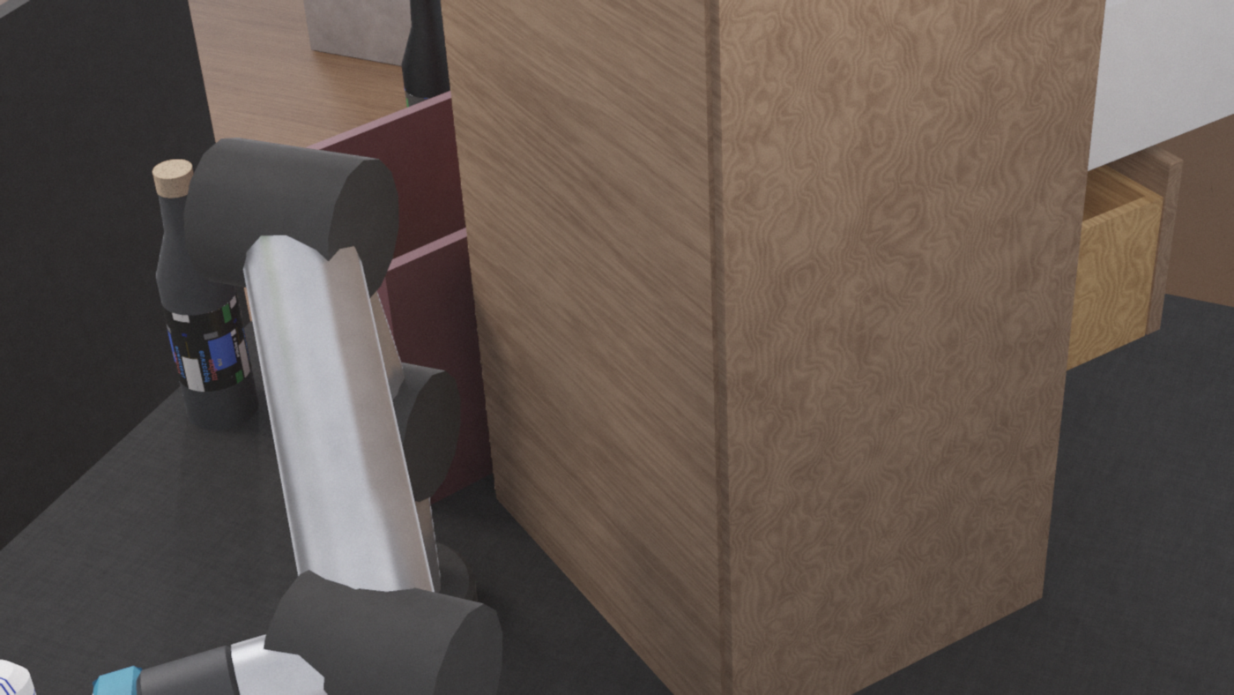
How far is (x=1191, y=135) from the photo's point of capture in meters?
1.890

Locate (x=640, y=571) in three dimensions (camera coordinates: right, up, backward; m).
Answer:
(0.016, -0.151, -1.262)

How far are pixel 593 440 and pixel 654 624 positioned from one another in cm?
13.3

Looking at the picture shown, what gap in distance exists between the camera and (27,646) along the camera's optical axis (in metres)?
1.355

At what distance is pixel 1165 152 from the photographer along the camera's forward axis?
1.240 meters

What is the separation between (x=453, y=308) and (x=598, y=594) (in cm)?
23.6

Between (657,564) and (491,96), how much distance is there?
0.322 m

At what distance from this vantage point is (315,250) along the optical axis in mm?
1063

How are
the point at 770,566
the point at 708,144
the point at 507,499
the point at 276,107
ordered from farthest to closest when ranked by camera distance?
1. the point at 276,107
2. the point at 507,499
3. the point at 770,566
4. the point at 708,144

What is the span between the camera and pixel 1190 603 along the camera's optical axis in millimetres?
1332

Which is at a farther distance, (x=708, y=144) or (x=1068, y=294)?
(x=1068, y=294)

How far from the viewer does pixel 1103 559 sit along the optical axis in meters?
1.375

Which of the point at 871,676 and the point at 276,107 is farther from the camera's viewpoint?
the point at 276,107

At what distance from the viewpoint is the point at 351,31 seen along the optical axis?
3.816m

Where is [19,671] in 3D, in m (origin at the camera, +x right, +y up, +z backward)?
(-0.294, -0.159, -0.926)

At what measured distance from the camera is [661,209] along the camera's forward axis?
3.459 ft

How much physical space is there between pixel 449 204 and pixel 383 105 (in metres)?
2.132
